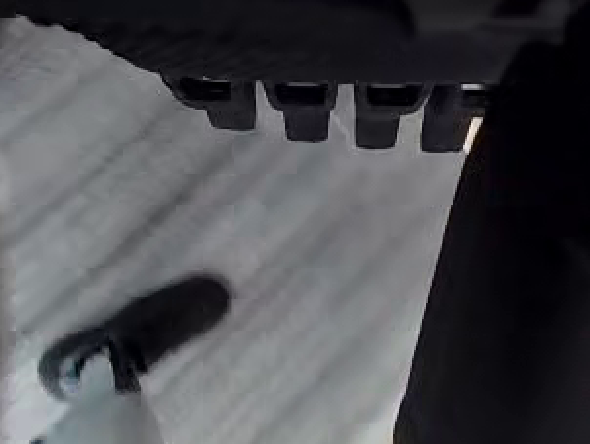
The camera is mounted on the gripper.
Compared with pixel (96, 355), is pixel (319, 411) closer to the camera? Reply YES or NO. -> NO
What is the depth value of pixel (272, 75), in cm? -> 8.6cm
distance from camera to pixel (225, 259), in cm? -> 66.2cm
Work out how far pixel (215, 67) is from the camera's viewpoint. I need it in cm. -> 8.3cm
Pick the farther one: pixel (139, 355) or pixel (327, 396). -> pixel (327, 396)
